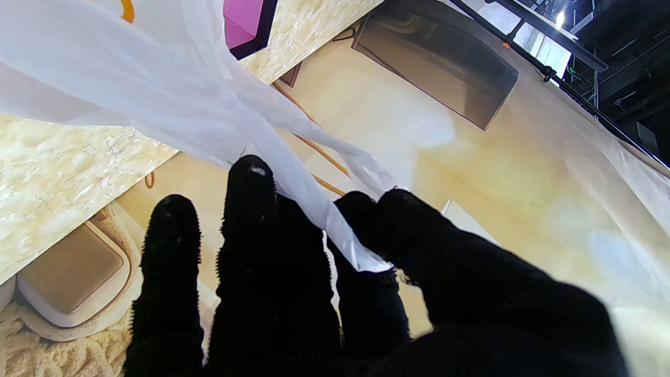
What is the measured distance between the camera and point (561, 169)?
1.997 feet

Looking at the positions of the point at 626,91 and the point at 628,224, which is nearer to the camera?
the point at 628,224

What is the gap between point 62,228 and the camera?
14.11 inches

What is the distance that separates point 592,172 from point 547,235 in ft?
0.76

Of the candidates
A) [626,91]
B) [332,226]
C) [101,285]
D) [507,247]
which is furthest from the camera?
[626,91]

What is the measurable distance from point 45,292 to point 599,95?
3.33 m

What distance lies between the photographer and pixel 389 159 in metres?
0.56

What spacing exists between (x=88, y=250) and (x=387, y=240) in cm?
44.2

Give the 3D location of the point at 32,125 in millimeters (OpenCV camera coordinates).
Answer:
(-253, -53, 245)

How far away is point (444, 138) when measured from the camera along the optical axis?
591 millimetres

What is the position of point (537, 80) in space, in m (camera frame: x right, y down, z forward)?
(0.553, -0.272, 0.727)

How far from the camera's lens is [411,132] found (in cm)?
59.1

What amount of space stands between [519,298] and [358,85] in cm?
63.2

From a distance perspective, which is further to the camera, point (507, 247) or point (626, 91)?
point (626, 91)

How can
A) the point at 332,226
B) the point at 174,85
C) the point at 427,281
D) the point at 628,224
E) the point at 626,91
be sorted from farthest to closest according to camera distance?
the point at 626,91 > the point at 628,224 > the point at 174,85 > the point at 332,226 > the point at 427,281

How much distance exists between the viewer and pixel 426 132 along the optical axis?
0.59m

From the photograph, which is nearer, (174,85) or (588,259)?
(174,85)

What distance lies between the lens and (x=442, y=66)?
2.263 feet

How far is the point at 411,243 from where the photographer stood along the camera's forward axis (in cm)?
7.3

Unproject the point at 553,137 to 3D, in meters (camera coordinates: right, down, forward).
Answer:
(0.525, -0.111, 0.642)

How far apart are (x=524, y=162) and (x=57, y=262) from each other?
81.0 centimetres

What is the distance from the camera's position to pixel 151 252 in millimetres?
99

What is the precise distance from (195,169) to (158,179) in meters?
0.06
